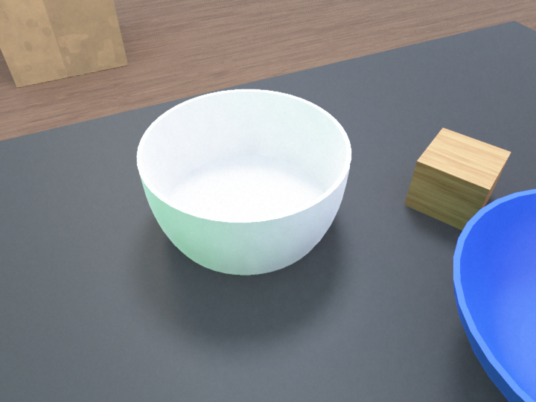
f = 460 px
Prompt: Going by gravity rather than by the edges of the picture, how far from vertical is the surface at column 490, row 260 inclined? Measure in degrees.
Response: 38

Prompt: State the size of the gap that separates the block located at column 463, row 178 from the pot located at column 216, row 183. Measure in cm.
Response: 4.5

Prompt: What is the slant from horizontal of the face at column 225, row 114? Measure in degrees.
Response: 87

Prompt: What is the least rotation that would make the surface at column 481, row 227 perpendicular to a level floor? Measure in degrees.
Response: 17

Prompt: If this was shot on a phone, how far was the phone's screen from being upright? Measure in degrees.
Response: 44

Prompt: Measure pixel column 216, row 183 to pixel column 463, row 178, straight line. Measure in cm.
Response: 15.8

